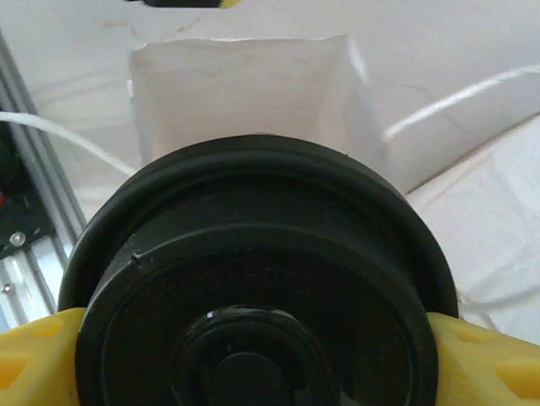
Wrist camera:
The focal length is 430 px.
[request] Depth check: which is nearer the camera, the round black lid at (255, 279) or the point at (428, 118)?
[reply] The round black lid at (255, 279)
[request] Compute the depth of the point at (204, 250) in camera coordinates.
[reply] 72 mm
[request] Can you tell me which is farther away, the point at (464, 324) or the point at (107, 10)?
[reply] The point at (107, 10)
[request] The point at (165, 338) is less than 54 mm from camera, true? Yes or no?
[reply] No
